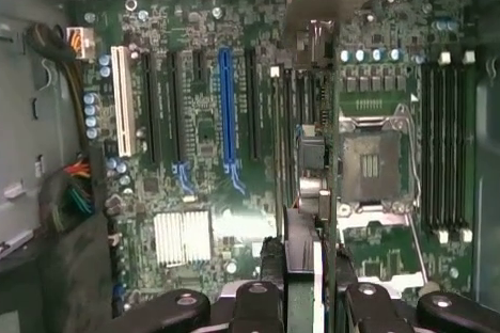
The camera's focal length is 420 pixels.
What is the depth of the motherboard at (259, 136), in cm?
34.7
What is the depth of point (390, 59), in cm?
34.4
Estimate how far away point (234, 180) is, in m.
0.339
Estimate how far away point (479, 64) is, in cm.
34.3
